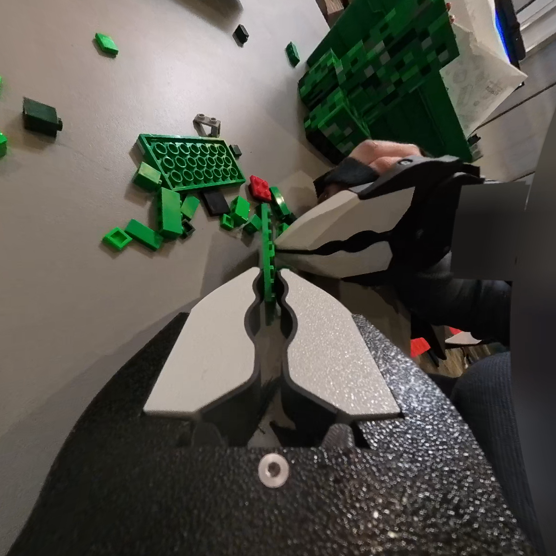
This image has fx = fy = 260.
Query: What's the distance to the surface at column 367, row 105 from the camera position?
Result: 12.2 inches
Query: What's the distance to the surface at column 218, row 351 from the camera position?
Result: 3.1 inches
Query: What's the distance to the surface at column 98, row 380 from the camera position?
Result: 3.6 inches
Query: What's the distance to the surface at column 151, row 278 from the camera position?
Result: 4.7 inches
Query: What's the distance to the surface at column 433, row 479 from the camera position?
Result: 2.0 inches
